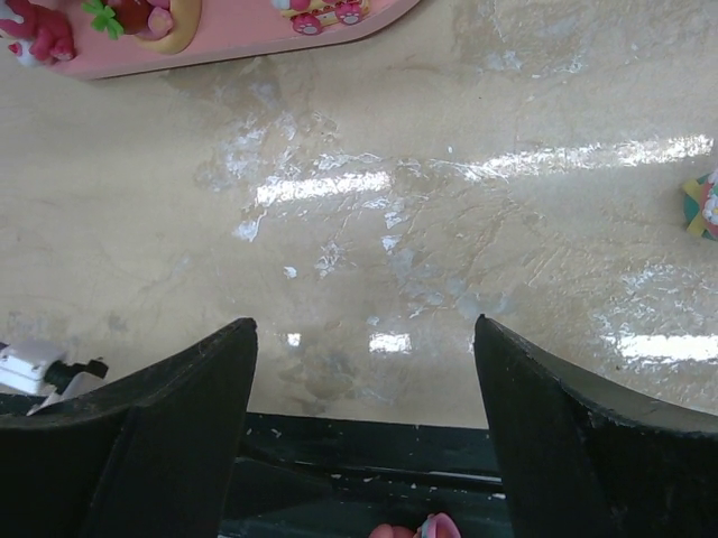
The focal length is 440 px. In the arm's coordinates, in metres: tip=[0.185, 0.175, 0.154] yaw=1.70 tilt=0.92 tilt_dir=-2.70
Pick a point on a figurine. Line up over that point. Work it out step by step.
Figurine: pixel (38, 30)
Where the gripper would land: (450, 300)
Gap right in the picture ~ -0.282 m
Gap up in the picture ~ 0.193 m
Picture right, in the arm's axes = (cos(yaw), sin(yaw)) = (cos(1.70), sin(1.70)) = (-0.129, 0.992)
Picture up, in the arm's axes = (-sin(yaw), cos(yaw)) = (-0.992, -0.129)
Move = gap right * picture right + gap up * picture up = -0.282 * (-0.129, 0.992) + 0.193 * (-0.992, -0.129) = (-0.155, -0.305) m
Goal = tip + move = (0.185, 0.175) + (-0.155, -0.305) = (0.030, -0.130) m
Length of the move = sqrt((-0.155)**2 + (-0.305)**2) = 0.342 m
Already lined up (within 0.02 m)? 0.342 >= 0.02, so no
